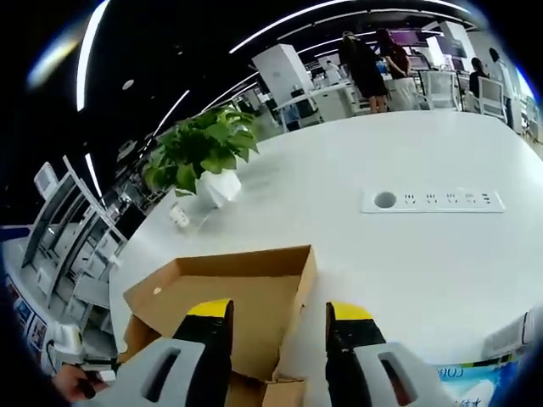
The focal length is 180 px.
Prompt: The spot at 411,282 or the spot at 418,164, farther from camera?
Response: The spot at 418,164

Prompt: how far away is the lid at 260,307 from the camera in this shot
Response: About 20.0 centimeters

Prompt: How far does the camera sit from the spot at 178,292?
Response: About 26.7 centimeters

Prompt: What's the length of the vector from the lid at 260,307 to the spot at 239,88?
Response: About 644.6 centimeters

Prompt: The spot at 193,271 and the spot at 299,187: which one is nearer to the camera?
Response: The spot at 193,271

